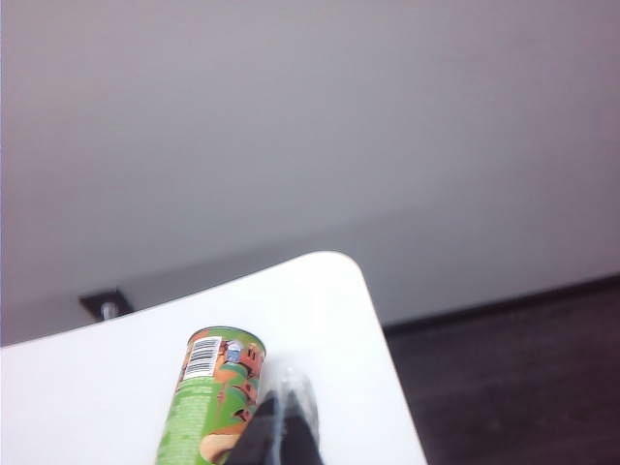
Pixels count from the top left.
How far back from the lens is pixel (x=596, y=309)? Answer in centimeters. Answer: ~116.8 cm
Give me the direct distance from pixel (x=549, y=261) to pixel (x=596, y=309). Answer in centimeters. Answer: ~27.4 cm
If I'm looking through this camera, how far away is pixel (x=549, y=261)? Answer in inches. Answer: ~40.7 in
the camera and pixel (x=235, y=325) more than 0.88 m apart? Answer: No
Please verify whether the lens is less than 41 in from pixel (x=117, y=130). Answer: Yes
